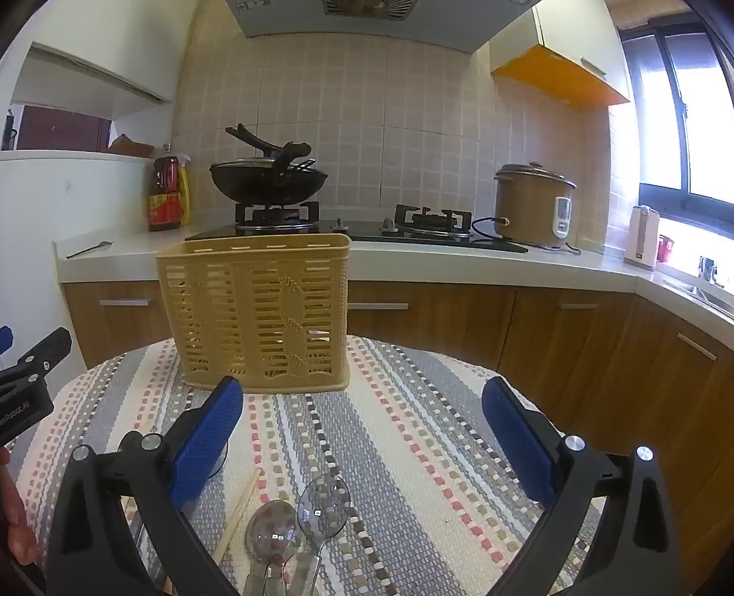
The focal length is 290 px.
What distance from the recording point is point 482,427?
0.234 m

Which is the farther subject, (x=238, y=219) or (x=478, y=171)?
(x=478, y=171)

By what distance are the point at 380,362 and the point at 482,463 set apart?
0.171 metres

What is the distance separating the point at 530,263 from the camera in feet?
1.591

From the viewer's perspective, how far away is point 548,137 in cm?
96.0

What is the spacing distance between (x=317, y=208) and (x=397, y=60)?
2.291 feet

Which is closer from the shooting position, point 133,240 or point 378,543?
point 378,543

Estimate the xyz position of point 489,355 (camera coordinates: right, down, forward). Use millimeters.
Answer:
(258, 121, 570)

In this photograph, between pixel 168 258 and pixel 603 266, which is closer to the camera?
pixel 168 258

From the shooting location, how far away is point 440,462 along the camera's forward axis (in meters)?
0.200

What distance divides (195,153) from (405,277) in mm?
931

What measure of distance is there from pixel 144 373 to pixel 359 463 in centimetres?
27.5

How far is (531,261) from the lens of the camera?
48.5 cm

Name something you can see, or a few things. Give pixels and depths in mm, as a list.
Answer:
- tall yellow slatted plastic basket (257, 315): 244 mm

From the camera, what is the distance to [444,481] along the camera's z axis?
0.181 meters

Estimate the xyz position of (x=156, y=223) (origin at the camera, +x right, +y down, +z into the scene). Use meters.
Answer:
(-0.664, -0.238, 0.731)

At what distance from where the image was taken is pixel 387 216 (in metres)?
1.015

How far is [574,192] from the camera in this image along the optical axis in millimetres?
1045
